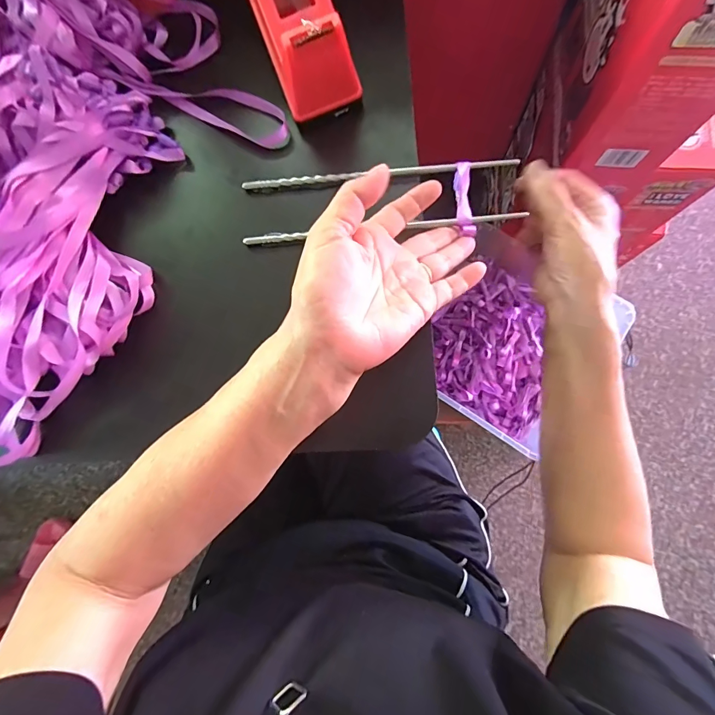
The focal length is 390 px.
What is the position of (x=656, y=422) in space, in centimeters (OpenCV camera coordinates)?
(75.8, 16.5, 98.5)

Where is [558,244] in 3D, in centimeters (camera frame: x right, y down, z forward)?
(15.7, -8.9, 30.4)

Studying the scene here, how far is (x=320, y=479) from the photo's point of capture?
471 mm

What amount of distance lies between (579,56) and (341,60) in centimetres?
32.6

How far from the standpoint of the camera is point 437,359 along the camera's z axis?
69.0 centimetres

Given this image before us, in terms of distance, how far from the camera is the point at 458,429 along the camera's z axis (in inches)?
39.39

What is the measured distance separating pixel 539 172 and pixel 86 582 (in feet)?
1.426

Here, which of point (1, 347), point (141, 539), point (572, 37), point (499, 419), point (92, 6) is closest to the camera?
point (141, 539)

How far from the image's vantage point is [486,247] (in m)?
0.756

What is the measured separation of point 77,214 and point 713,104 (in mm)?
574

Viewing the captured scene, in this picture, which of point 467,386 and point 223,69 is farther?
point 467,386

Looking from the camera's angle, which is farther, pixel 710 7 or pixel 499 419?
pixel 499 419

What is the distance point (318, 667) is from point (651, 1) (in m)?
0.551

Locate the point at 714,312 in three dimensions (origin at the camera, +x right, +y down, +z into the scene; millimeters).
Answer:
(962, -120, 1047)

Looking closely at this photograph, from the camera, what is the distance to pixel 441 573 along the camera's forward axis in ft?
1.280

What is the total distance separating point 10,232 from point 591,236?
17.75 inches

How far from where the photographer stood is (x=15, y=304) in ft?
0.936

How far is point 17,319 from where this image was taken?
28.7 centimetres

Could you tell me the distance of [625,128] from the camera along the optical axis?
40.1 cm

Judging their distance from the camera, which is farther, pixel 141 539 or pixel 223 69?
pixel 223 69

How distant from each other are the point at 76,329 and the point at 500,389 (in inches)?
23.25

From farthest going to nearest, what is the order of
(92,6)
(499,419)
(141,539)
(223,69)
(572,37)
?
(499,419) → (572,37) → (223,69) → (92,6) → (141,539)

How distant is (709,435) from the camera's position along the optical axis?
98.0 centimetres
